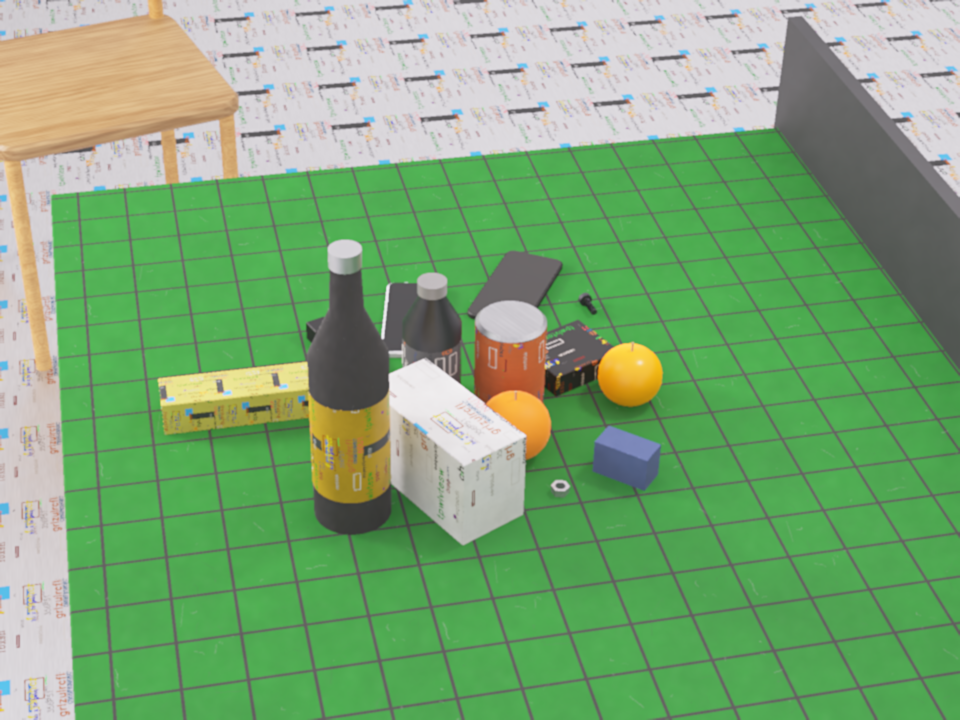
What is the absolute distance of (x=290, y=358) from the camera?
6.346 feet

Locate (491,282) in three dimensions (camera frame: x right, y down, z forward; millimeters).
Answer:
(13, -90, 2051)

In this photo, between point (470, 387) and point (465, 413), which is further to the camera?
point (470, 387)

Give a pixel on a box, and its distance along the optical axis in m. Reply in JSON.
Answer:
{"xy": [234, 398], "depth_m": 1.812}

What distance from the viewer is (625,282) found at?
81.54 inches

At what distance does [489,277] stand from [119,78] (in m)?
1.32

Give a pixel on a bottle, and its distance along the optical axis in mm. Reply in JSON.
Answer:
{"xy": [349, 405], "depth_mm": 1608}

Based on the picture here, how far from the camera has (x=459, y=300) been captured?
2.03 meters

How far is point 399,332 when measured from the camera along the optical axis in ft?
6.45

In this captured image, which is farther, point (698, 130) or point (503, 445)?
point (698, 130)

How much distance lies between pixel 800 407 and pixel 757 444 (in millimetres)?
85

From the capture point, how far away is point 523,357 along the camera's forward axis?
1795 millimetres

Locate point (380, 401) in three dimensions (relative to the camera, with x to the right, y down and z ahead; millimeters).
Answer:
(-92, 38, 1624)

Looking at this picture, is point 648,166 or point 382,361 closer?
point 382,361

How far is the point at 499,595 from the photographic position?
1.63m

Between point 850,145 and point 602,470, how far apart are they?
2.067 ft

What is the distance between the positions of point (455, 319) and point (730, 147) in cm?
71.1

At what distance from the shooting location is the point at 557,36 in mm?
4378

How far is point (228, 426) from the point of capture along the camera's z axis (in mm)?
1831
